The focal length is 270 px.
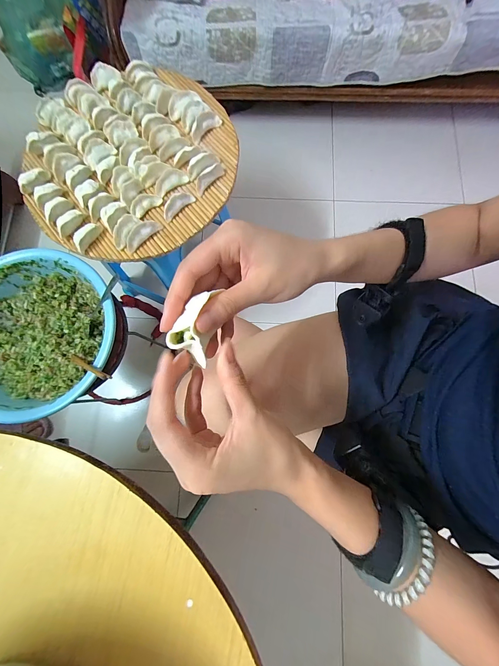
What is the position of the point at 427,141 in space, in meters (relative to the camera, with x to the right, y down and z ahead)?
(0.685, -0.738, 1.042)

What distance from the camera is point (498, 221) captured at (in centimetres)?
27.1

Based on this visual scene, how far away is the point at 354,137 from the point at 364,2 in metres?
0.340

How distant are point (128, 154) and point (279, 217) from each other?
0.629 meters

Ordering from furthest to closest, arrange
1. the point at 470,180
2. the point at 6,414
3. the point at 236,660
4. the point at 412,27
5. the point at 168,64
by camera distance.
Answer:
the point at 470,180, the point at 168,64, the point at 412,27, the point at 6,414, the point at 236,660

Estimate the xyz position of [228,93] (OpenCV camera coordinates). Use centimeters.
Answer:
(-7.1, -82.5, 93.4)

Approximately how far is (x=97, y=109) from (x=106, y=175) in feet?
0.446

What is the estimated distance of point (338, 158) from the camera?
1131 mm

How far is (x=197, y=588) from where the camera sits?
0.325 metres

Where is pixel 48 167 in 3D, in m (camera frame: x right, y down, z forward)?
(-0.395, -0.325, 0.531)

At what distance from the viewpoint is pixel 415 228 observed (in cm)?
26.9

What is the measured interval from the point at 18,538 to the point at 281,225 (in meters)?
1.078

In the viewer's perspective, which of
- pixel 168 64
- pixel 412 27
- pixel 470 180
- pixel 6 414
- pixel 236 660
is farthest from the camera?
pixel 470 180

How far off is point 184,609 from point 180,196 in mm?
623

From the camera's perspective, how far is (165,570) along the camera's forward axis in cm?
32.5

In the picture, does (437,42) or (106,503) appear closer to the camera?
(106,503)

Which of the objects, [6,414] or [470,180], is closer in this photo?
[6,414]

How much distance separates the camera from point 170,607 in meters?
0.319

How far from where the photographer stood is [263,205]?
1.016 meters

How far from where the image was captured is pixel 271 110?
3.213ft

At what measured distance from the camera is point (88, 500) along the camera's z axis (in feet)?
1.126

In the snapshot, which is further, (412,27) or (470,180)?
(470,180)

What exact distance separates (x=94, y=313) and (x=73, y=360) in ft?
0.362
